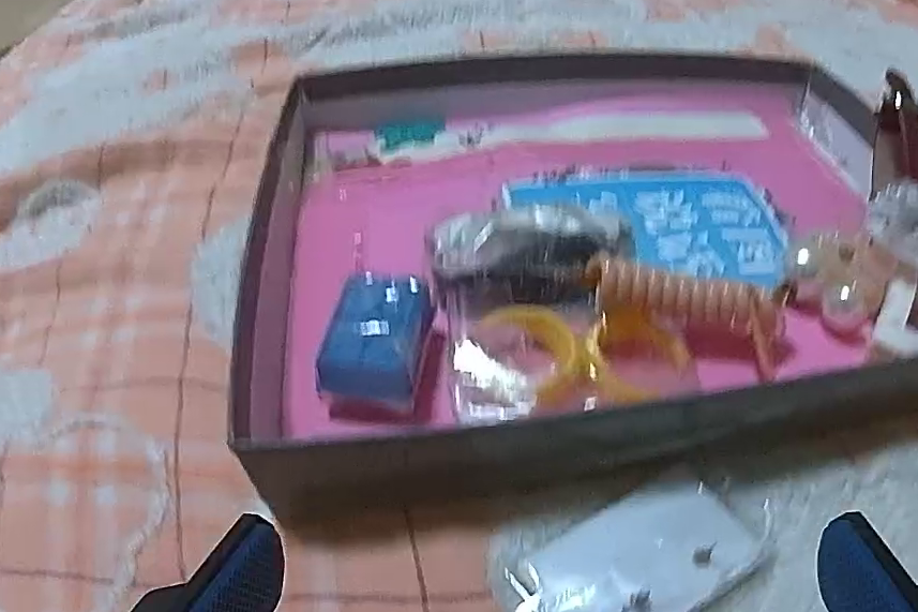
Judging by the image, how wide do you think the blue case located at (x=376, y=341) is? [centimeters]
I'd put it at 3.2 centimeters.
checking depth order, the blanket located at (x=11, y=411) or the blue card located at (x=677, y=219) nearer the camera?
The blanket is nearer.
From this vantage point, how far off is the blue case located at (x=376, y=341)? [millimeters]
198 millimeters from the camera.
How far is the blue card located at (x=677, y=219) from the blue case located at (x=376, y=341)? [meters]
Somewhere around 0.151 meters.
